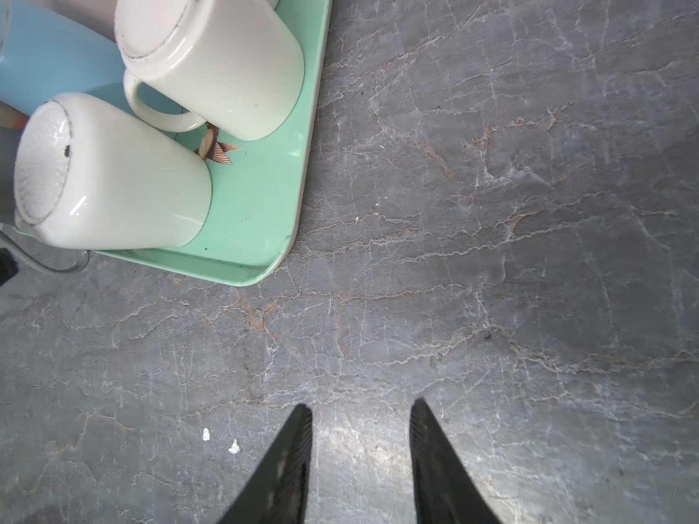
With the gripper at the image centre, which of its sides is less likely to bump the green tray @ (242, 243), right or left?
=> Right
If this image were displayed mirrored, would the light blue mug @ (39, 57) show up on the right or left half?
=> Right
